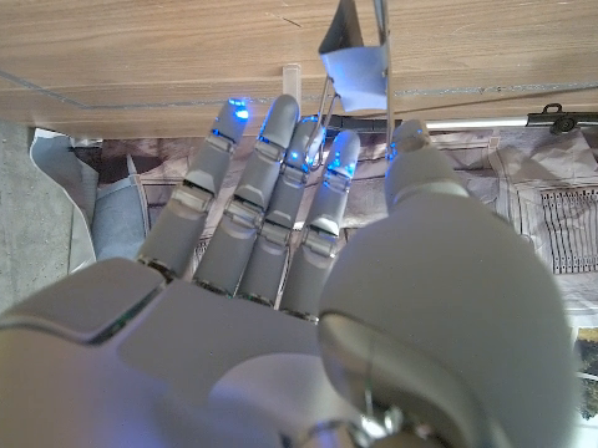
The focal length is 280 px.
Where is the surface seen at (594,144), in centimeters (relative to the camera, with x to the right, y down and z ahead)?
(68.1, -16.8, 70.5)

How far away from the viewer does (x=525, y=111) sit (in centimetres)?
54.0

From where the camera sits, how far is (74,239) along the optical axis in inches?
26.93

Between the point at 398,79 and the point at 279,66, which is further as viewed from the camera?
the point at 398,79

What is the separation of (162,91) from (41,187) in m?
0.47

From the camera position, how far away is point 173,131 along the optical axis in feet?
2.08

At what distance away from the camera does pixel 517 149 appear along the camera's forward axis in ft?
2.32

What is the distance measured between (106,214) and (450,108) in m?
0.81

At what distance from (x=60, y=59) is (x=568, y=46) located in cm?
55.9

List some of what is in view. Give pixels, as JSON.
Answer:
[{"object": "clamp", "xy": [359, 62]}]

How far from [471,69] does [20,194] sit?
0.86 m

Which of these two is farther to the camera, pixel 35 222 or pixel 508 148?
pixel 508 148

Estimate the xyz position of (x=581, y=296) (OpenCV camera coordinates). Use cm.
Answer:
(64.0, 15.6, 68.1)

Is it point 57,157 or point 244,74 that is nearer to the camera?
point 244,74

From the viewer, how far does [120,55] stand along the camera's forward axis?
0.30 meters

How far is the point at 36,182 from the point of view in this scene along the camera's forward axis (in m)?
0.60

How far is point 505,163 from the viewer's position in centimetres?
70.6

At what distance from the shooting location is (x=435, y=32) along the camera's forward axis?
28.6cm
